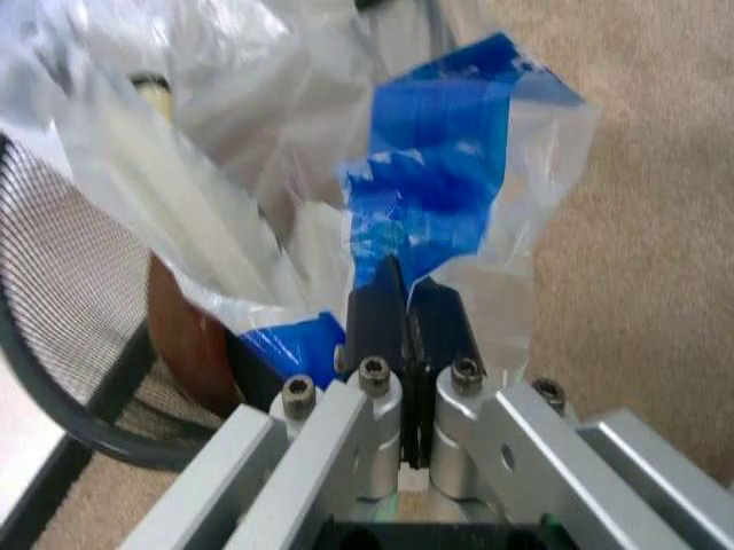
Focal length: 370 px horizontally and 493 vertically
From the look of it, the spot at (53,458) is 45.9cm from the camera.
The depth of the spot at (563,258) is 45.6cm.
The spot at (684,308) has a depth from the camera of 40.8cm.
From the look of it, the spot at (383,345) is 10.5cm from the camera.
From where the picture was taken, the spot at (586,308) is about 42.8cm away.
The spot at (87,469) appears at a camera distance of 49.2cm.
The camera sees the spot at (685,369) at a depth of 38.7cm.
The Euclidean distance from the spot at (586,308) to the spot at (684,308) measures 9.8cm.
